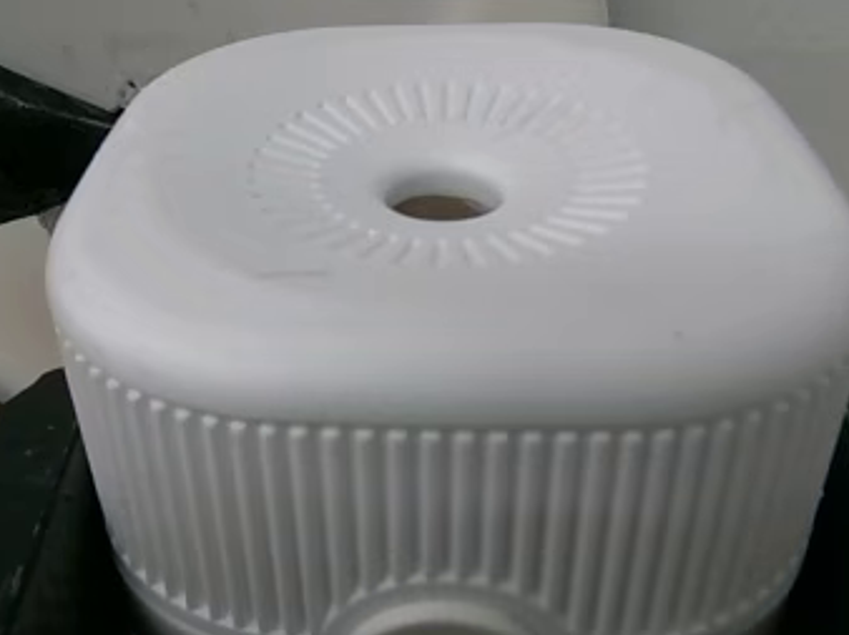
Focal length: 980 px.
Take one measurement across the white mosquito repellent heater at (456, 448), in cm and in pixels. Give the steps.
Real size ≈ 5.1 cm
Edge pixels: (86, 448), (832, 448)
Size in pixels = 832 − 86 = 746 px
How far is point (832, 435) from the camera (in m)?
0.066
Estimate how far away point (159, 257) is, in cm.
6.5
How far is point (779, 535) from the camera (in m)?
0.066
